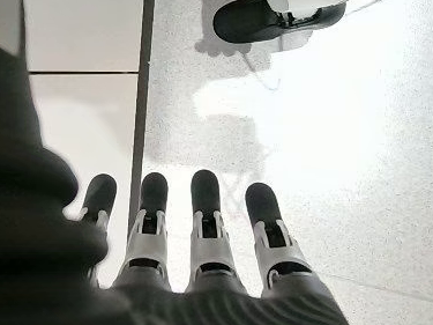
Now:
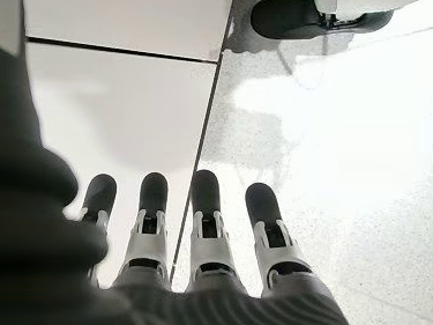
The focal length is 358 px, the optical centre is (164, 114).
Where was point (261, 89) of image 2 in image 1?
[229, 94]
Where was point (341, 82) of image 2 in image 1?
[302, 78]
